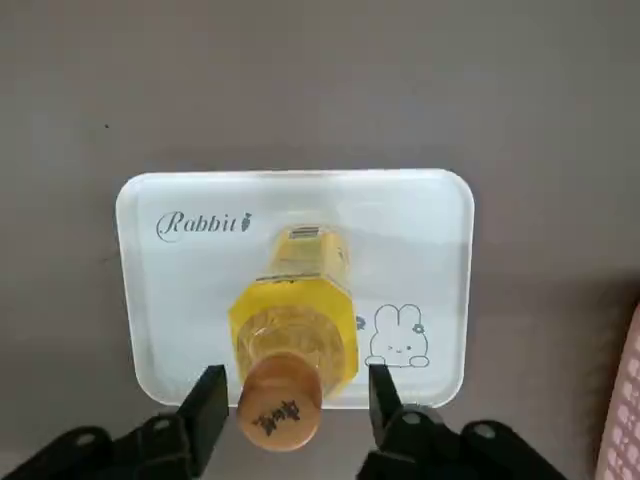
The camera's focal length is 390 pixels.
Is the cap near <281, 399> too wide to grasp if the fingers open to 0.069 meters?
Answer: nope
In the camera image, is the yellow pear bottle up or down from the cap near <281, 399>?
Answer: up
